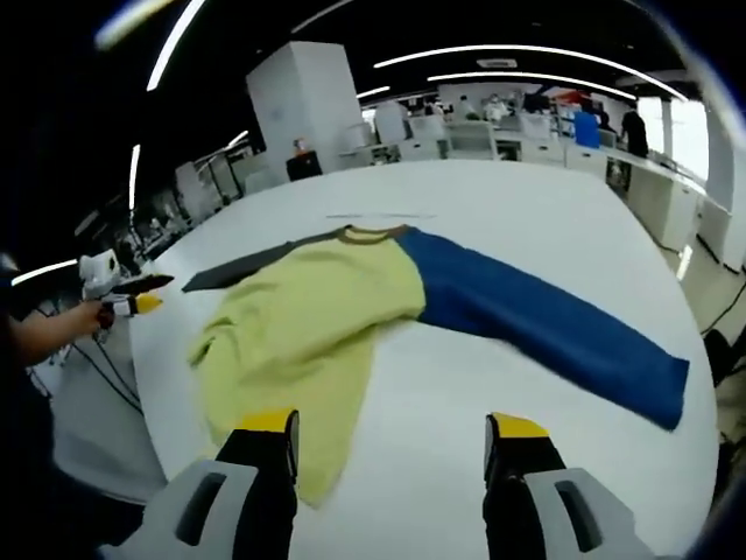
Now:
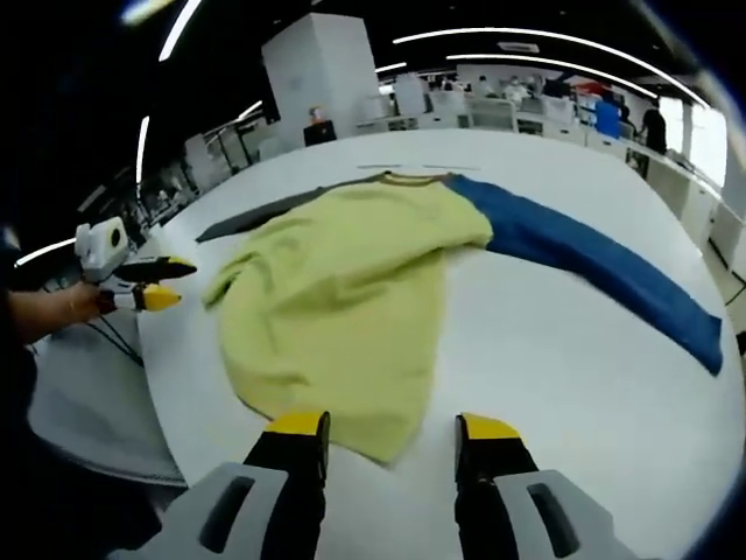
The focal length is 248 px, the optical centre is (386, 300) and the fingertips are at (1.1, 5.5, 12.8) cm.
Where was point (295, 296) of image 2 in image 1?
[256, 368]
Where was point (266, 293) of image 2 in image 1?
[235, 360]
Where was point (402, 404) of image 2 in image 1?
[325, 464]
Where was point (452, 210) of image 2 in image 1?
[394, 276]
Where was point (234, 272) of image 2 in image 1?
[211, 337]
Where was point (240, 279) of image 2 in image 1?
[215, 345]
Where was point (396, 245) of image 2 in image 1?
[338, 320]
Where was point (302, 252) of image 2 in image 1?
[263, 321]
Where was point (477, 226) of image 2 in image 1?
[411, 298]
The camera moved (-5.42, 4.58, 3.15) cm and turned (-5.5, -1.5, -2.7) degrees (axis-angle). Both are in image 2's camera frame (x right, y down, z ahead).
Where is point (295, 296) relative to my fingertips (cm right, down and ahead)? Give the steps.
In image 1: (256, 368)
Lens distortion: too large to triangulate
Depth ≈ 18.6 cm
Right of the camera ≈ -7.2 cm
Down from the camera ≈ -0.3 cm
From the fingertips = (right, down, depth) - fingertips = (-7.2, -0.3, 18.6) - (1.1, 5.5, 12.8) = (-8.3, -5.8, 5.8) cm
Would closing now pinch that exact spot? no
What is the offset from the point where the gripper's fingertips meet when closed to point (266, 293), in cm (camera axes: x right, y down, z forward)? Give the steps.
In image 1: (235, 360)
Lens distortion: too large to triangulate
Depth ≈ 21.6 cm
Right of the camera ≈ -11.5 cm
Down from the camera ≈ -0.7 cm
From the fingertips = (right, down, depth) - fingertips = (-11.5, -0.7, 21.6) - (1.1, 5.5, 12.8) = (-12.6, -6.2, 8.8) cm
Would closing now pinch that exact spot? no
